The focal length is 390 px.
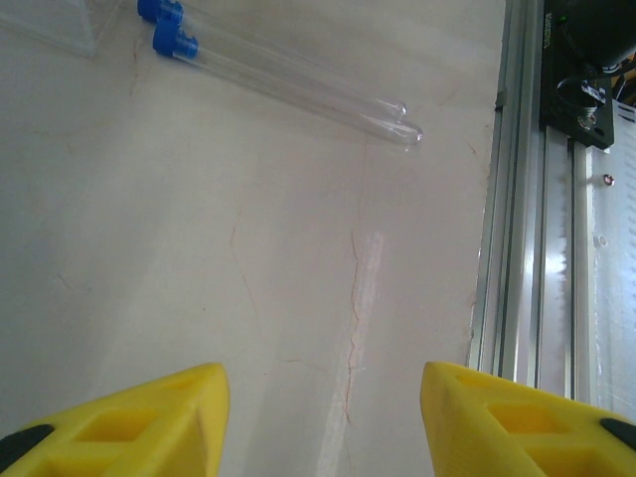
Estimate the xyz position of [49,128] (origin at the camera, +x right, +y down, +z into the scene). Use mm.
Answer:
(-122, -49, 175)

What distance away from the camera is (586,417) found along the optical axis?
0.209 ft

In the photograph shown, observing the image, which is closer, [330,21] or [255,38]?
[255,38]

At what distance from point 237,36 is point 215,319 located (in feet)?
0.533

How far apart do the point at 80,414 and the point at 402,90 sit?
25.2 cm

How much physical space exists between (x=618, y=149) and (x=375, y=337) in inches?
11.42

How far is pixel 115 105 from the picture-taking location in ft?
0.619

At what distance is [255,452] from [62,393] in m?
0.080

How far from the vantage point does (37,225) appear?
0.162 m

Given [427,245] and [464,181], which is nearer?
[427,245]

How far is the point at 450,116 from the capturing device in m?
0.270

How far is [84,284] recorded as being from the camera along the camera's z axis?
0.529 feet

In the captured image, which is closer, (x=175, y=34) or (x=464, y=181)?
(x=175, y=34)

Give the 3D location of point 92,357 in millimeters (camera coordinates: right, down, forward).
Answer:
(-90, 48, 155)

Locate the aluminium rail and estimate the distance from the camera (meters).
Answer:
(517, 248), 0.255 meters

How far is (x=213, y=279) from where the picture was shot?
0.181m

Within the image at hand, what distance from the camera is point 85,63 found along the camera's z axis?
19.0 centimetres

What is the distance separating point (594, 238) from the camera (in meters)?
0.284
